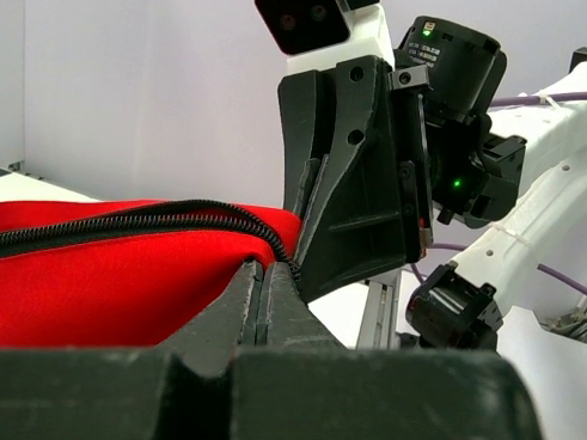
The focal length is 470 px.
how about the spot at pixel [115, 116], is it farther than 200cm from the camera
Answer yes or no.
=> No.
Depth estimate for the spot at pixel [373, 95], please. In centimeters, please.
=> That's 21.5cm.
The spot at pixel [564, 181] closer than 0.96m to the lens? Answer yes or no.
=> Yes.
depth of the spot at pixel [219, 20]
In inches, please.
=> Roughly 28.8in.
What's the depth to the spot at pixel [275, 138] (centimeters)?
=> 77.3cm, roughly.
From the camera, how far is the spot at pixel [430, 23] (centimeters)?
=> It's 28.9cm away.
